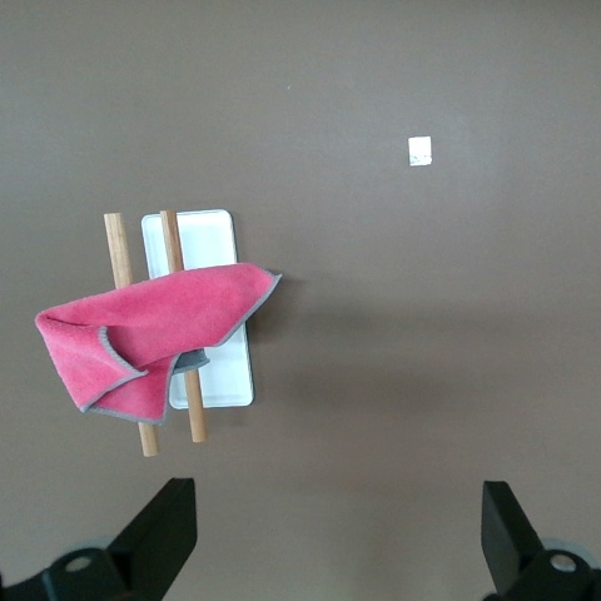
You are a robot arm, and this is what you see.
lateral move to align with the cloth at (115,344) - left 22.4 cm
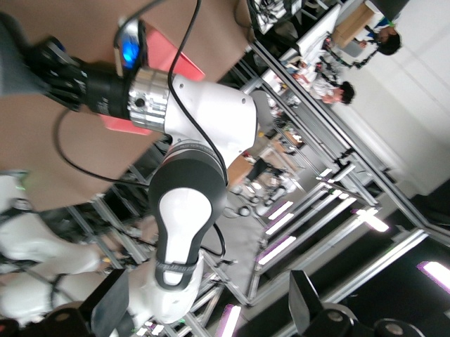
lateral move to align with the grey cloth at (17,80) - left 26.6 cm
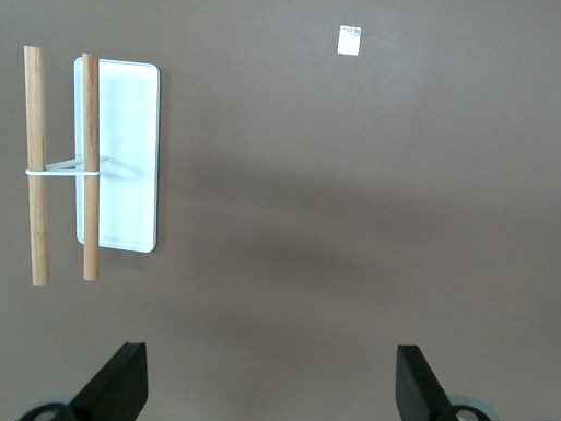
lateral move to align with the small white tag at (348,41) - right 6.5 cm
